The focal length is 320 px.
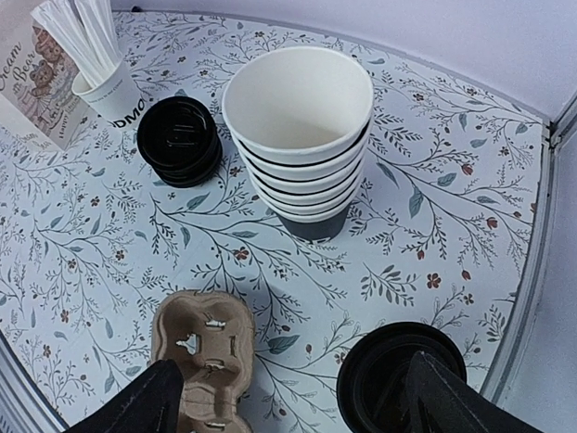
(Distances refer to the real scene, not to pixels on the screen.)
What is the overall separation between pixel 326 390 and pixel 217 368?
0.367 ft

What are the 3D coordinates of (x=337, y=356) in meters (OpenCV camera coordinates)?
(0.048, 0.137, 0.287)

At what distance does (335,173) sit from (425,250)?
0.19 meters

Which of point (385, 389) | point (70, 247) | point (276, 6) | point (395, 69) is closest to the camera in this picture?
point (385, 389)

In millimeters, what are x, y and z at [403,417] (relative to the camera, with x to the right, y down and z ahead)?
(74, 130, 167)

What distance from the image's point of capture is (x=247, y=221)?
35.6 centimetres

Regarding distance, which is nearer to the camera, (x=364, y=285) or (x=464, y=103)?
(x=364, y=285)

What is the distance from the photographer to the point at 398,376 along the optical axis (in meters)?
0.18

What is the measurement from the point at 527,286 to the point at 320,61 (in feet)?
1.06

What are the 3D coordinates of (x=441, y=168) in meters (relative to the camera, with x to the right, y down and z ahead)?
(0.185, -0.058, 0.351)

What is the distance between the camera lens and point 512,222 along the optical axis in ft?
1.02

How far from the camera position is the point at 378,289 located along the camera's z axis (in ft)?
1.01

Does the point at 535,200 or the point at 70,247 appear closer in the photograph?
the point at 535,200

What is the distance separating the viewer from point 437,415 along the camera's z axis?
0.07 metres

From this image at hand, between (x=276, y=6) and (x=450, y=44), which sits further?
(x=276, y=6)

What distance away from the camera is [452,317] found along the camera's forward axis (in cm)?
28.4

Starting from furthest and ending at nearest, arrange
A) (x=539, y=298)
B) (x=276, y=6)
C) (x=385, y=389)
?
(x=276, y=6) → (x=539, y=298) → (x=385, y=389)

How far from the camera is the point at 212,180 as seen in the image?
38.4 centimetres

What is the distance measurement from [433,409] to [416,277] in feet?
0.82

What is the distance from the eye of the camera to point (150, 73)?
497mm

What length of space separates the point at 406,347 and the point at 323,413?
14.3cm

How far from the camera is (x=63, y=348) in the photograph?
12.53 inches

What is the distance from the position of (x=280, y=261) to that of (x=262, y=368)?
0.11 m
